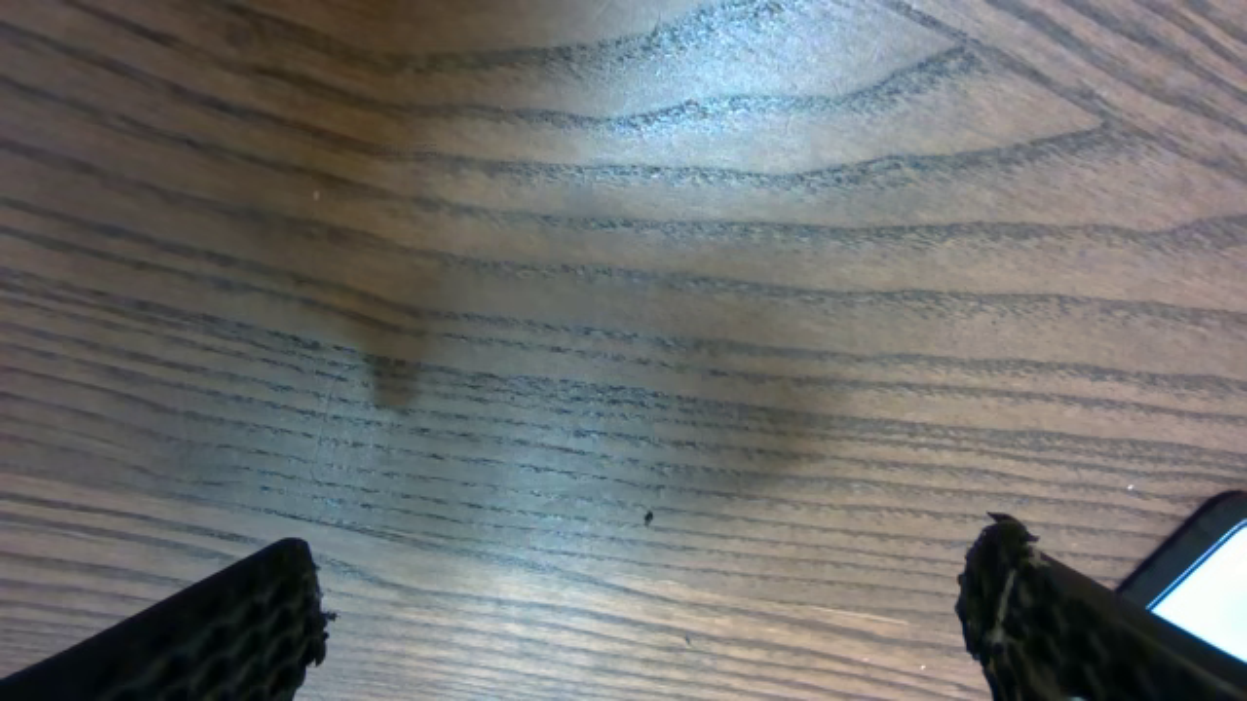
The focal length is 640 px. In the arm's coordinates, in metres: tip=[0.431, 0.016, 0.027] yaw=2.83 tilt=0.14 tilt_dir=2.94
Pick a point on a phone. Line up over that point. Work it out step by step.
Phone: at (1189, 583)
Where the gripper would land: (596, 449)
Gap right in the image ≈ 0.151 m
Gap up in the image ≈ -0.048 m
Image right, in the arm's axes = (cos(yaw), sin(yaw)) = (cos(2.83), sin(2.83)) = (-0.952, 0.307)
Image up, in the arm's axes = (-sin(yaw), cos(yaw)) = (-0.307, -0.952)
Move = gap right × image right + gap up × image up = 0.151 × (-0.952, 0.307) + (-0.048) × (-0.307, -0.952) = (-0.129, 0.092) m
New position = tip + move = (0.431, 0.016) + (-0.129, 0.092) = (0.302, 0.108) m
Distance to move = √((-0.129)² + 0.092²) = 0.158 m
Already lined up (within 0.02 m)? 0.158 ≥ 0.02, so no
